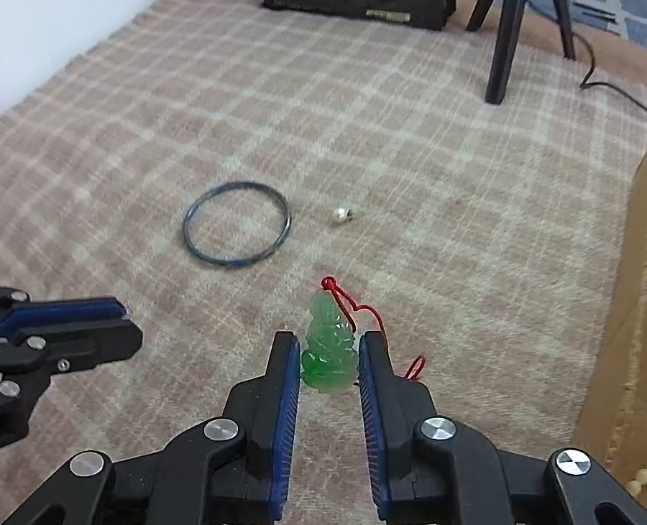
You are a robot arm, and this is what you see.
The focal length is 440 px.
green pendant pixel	[330, 350]
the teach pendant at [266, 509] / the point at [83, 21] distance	not in view
